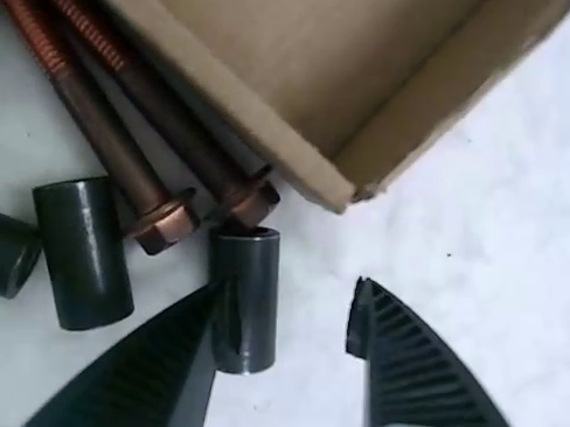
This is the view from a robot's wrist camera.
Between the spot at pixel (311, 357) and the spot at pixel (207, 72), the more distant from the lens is the spot at pixel (311, 357).
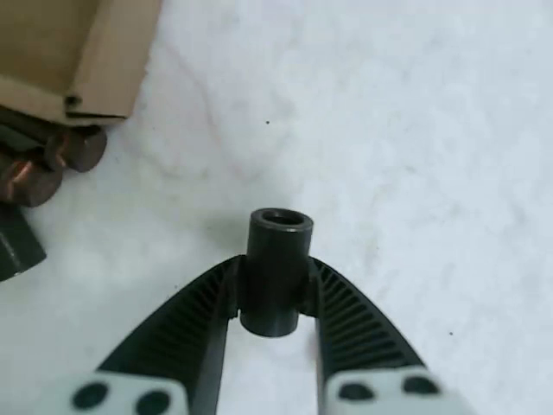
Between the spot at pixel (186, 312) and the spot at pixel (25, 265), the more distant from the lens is the spot at pixel (25, 265).
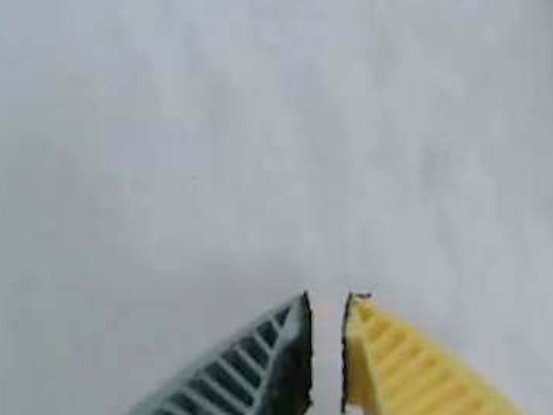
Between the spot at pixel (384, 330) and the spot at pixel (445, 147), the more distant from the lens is the spot at pixel (445, 147).
